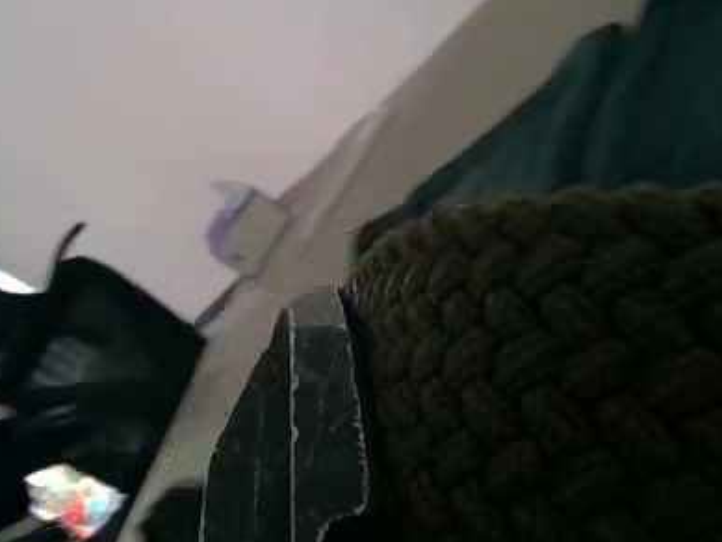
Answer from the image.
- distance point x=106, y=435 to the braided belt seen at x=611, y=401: 23.4 cm
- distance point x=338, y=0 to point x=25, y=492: 80.3 cm
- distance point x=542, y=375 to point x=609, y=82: 37.0 cm
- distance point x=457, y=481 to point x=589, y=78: 40.1 cm
